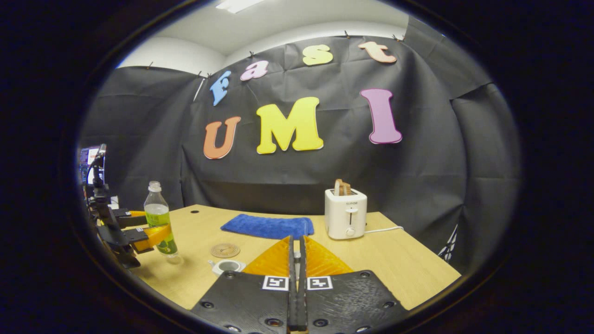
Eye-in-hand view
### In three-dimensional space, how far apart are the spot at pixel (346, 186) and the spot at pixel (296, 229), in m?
The distance is about 0.245 m.

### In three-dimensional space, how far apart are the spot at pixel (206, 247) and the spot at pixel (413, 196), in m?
The distance is about 0.801 m.

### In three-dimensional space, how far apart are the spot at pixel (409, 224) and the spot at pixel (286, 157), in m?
The distance is about 0.679 m.

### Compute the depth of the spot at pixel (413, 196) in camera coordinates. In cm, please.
It's 48.7 cm away.

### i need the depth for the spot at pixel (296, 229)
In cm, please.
Depth: 48.9 cm.

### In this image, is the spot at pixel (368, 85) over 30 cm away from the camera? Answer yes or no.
yes

